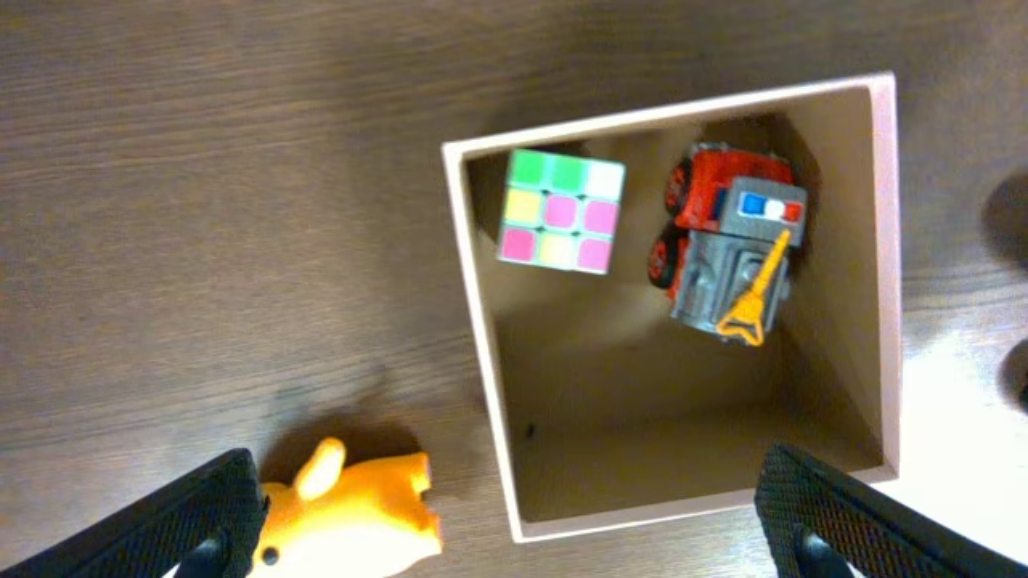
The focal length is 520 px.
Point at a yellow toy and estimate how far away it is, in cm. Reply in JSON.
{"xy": [350, 527], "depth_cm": 29.5}
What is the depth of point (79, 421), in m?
0.34
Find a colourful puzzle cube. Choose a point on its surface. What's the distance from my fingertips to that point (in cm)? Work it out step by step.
Where the fingertips would meet: at (512, 475), depth ≈ 9.5 cm
Colourful puzzle cube: at (562, 199), depth ≈ 26.1 cm
Forward = object depth - fingertip depth = 26.1 - 9.5 = 16.6 cm
Right of the fingertips ≈ 2.3 cm
Down from the fingertips ≈ -7.9 cm
Total distance = sqrt(forward^2 + right^2 + down^2) = sqrt(16.6^2 + 2.3^2 + (-7.9)^2) = 18.5 cm
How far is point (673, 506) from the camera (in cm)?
24.6
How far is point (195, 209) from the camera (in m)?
0.32
